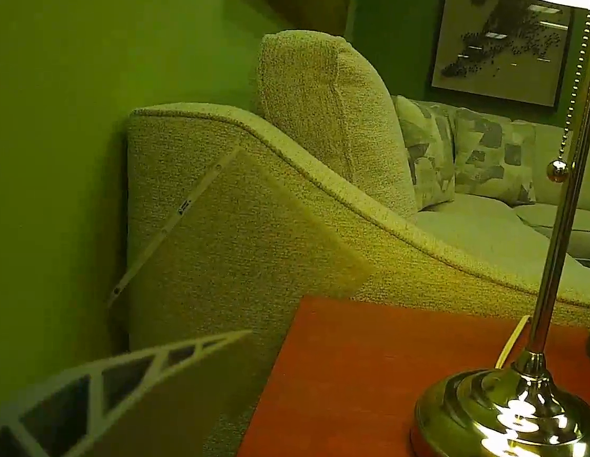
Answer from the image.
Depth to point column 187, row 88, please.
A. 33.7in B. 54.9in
A.
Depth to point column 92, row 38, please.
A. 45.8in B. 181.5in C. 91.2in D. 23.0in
D.
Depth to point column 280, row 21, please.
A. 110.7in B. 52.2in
B.
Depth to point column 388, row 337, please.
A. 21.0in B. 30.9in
A.
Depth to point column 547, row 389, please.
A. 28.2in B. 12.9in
B.
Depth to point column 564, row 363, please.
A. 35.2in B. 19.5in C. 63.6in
B.
